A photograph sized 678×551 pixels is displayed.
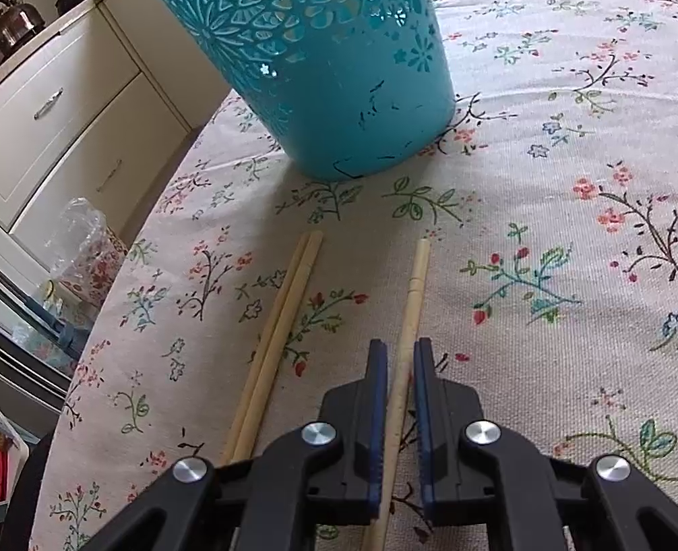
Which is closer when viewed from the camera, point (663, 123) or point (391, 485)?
point (391, 485)

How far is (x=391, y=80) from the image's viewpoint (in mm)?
166

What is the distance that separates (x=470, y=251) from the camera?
0.15m

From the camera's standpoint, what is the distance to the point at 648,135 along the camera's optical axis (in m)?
0.13

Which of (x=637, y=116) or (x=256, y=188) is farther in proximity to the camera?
(x=256, y=188)

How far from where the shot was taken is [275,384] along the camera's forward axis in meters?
0.15

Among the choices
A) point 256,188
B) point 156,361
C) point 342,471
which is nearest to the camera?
point 342,471

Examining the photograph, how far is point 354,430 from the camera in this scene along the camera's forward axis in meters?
0.08

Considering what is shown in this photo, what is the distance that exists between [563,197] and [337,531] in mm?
142

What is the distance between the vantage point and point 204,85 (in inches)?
52.29

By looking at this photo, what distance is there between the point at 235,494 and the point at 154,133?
157.6cm

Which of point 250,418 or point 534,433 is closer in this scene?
point 534,433

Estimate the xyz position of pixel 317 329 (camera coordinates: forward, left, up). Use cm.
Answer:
(15.9, 0.8, -2.1)

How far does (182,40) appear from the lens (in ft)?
3.85

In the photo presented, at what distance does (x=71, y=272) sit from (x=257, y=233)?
917 mm

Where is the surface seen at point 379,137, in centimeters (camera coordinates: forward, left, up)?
(18.5, -1.8, 6.4)

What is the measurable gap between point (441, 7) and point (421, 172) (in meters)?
0.24

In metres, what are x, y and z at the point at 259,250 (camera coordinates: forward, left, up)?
(0.207, 0.040, 0.012)

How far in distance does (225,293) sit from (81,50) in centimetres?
142.8

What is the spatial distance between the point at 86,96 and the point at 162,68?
310mm

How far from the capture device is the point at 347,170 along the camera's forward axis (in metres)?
0.20

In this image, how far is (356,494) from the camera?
0.07 m

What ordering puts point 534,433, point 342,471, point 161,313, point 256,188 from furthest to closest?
point 256,188 > point 161,313 > point 534,433 > point 342,471
